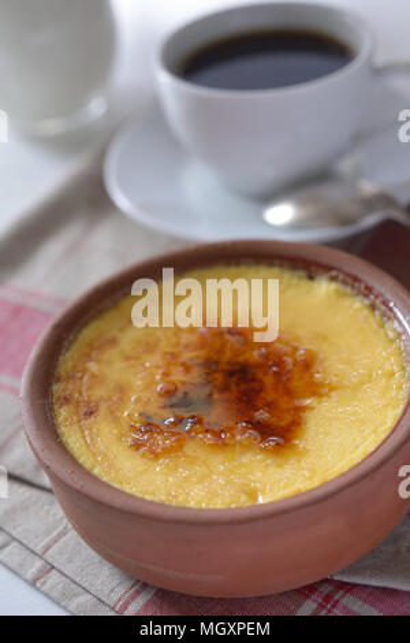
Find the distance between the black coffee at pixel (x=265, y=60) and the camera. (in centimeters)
That's 52.2 cm.
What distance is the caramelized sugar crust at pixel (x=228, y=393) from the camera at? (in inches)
Somewhere near 15.1 in.
